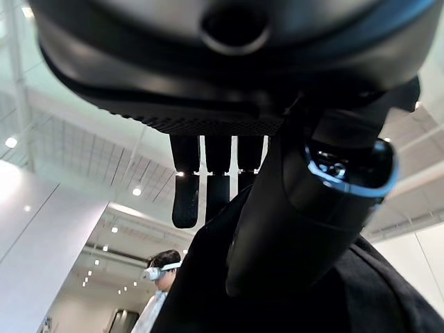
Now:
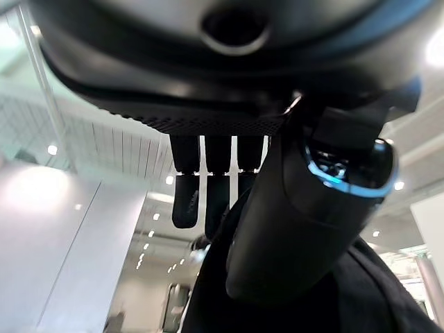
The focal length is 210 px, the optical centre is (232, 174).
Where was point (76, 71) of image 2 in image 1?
on the gripper
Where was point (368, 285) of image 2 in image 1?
on the gripper
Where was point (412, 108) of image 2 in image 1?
on the gripper
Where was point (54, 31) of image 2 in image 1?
on the gripper
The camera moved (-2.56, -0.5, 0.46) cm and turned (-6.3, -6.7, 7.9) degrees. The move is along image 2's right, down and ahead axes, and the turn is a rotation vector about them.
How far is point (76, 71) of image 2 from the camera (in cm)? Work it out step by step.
In image 1: it moves with the camera, so can't triangulate
Depth ≈ 5.4 cm
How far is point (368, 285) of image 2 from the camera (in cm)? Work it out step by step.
In image 1: it moves with the camera, so can't triangulate
Depth ≈ 7.3 cm
